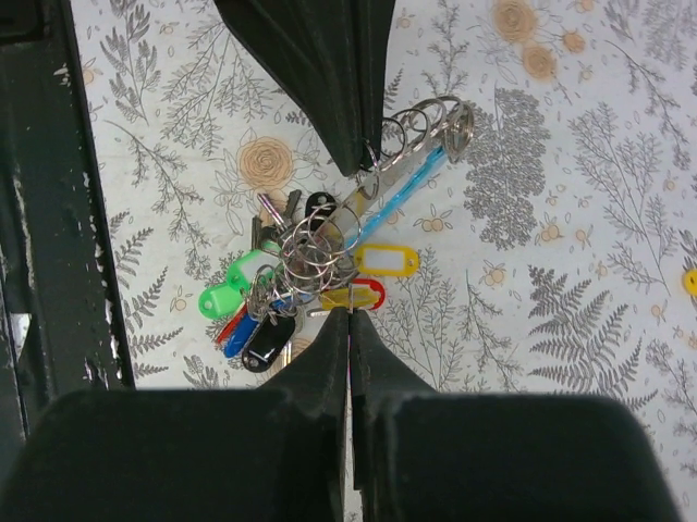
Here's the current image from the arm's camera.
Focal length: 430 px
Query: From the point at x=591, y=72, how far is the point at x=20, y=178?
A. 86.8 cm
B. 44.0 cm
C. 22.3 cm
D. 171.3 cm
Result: B
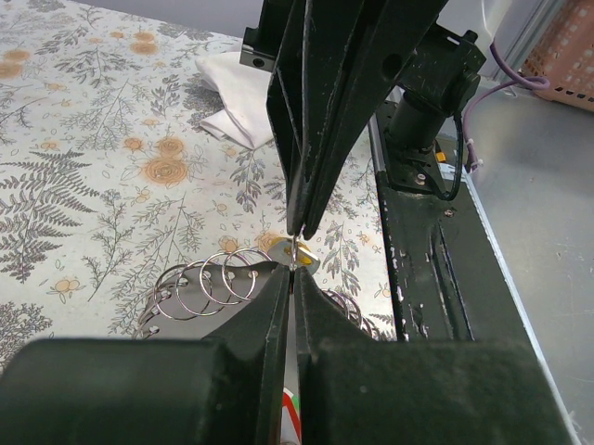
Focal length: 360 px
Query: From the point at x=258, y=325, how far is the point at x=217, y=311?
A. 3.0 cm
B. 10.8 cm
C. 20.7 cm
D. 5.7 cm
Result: C
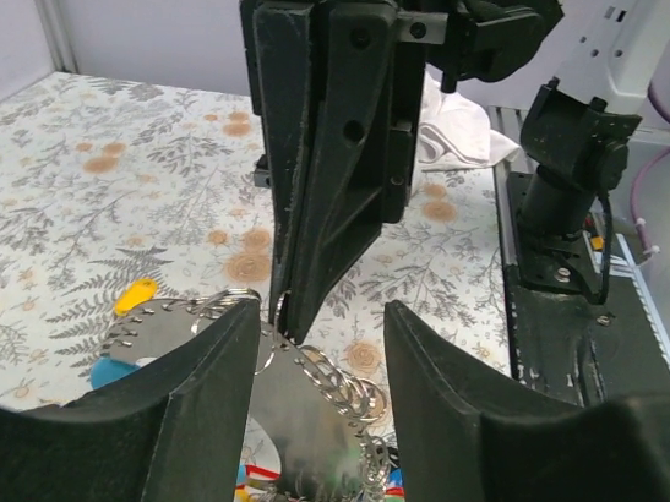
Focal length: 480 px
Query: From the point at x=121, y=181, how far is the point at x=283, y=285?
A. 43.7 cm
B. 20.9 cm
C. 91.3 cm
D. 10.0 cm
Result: A
